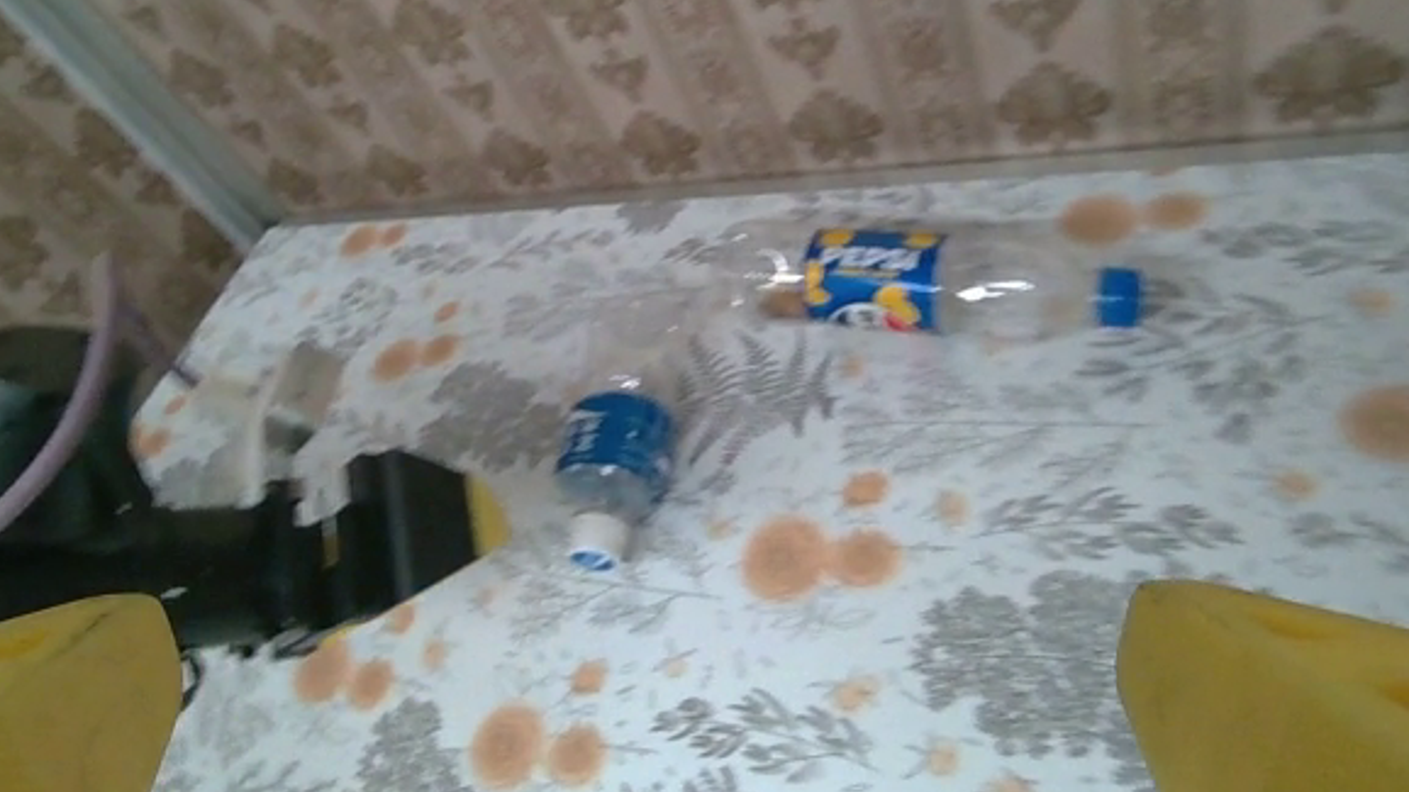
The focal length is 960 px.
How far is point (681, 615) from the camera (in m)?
0.498
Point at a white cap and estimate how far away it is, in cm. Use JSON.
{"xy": [598, 534], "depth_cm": 50.0}
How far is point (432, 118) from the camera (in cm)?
80.4
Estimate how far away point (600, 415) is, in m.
0.527
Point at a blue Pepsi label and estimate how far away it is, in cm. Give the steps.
Position in the image: (620, 430)
Edges: (565, 424), (671, 452)
Size in the image = √((671 − 565)² + (452 − 424)²) = 110 px
Actual size ≈ 6.1 cm
Depth = focal length × actual size / size in the image = 960 × 6.1 / 110 = 53.2 cm
